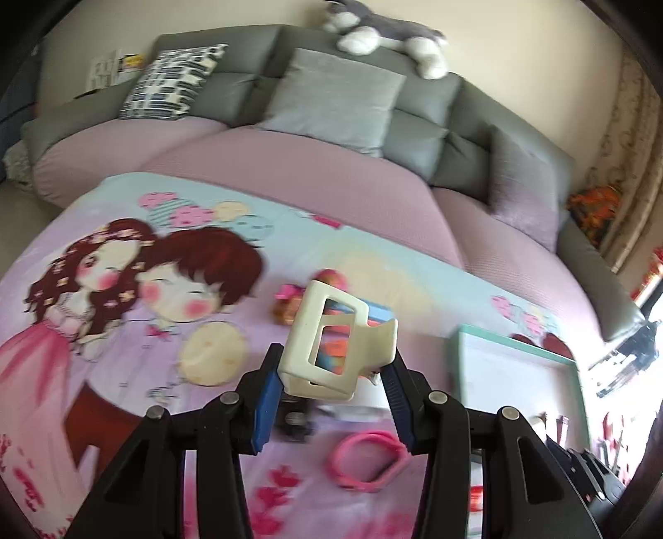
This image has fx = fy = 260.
I need to know which of the point at [264, 192] and the point at [111, 298] is farther from the camera. -> the point at [264, 192]
I need to know which of the point at [406, 362] and the point at [160, 357] is farther from the camera. -> the point at [406, 362]
I need to know which of the point at [457, 348] and the point at [306, 479] is farther from the camera. -> the point at [457, 348]
The point at [306, 479] and the point at [457, 348]: distance? Measure in m. -> 0.198 m
Estimate how far from the lens the point at [369, 362] is. Measure in m. -> 0.108 m
Measure how far the point at [369, 362] and the point at [160, 357] are from each other. Measure in m. -> 0.183 m
how far is the point at [111, 298] from the point at [264, 192] in real life
Measure in m. -> 0.312 m
